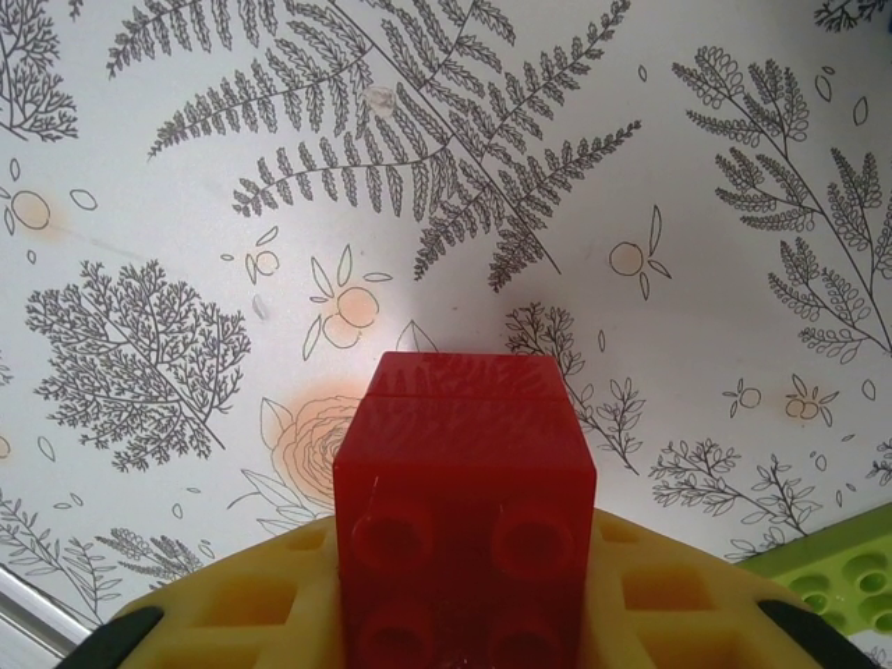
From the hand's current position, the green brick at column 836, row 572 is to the right.
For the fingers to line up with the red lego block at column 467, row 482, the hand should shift 0.1 centimeters right.
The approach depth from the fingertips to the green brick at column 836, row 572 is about 3.8 centimeters.
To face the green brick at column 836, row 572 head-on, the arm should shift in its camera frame down.
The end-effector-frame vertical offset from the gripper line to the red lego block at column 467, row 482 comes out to 2.2 centimeters up.
